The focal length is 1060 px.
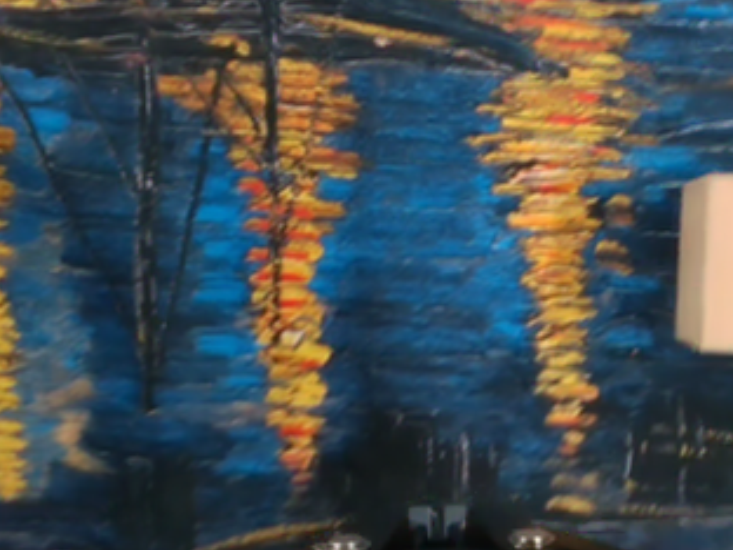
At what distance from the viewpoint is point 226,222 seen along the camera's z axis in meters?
0.444

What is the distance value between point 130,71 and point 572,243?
0.640 ft

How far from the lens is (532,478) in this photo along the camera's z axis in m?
0.430

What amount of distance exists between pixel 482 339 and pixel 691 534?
0.378ft

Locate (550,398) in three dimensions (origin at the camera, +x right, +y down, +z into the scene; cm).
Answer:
(7.5, 5.0, 42.8)

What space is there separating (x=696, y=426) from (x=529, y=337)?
7.6cm

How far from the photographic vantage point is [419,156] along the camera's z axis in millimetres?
431

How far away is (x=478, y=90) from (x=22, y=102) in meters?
0.186

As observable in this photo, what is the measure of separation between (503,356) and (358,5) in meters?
0.155

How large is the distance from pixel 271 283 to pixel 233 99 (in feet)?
0.253

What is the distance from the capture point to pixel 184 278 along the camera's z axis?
1.453ft

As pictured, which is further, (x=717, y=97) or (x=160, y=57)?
(x=160, y=57)

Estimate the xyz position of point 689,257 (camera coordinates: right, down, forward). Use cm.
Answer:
(12.2, -0.7, 39.3)

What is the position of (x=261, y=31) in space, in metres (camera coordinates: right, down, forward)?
(-0.043, -0.100, 0.438)

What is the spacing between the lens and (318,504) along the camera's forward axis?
0.442 metres

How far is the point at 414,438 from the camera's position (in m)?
0.436

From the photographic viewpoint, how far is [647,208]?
42.0 centimetres

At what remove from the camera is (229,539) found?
44.6 cm

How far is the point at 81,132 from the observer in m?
0.446
